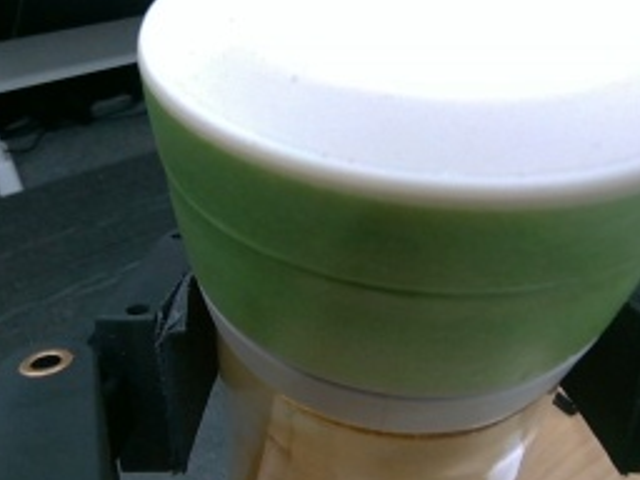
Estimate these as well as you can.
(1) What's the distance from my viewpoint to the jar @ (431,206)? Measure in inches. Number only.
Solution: 1.9
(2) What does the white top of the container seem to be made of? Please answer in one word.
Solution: Plastic
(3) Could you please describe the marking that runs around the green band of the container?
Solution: A thin horizontal line
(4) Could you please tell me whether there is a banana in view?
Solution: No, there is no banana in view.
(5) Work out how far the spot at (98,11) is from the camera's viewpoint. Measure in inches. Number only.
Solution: 73.7
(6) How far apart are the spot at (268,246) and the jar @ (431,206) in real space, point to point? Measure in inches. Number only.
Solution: 0.7
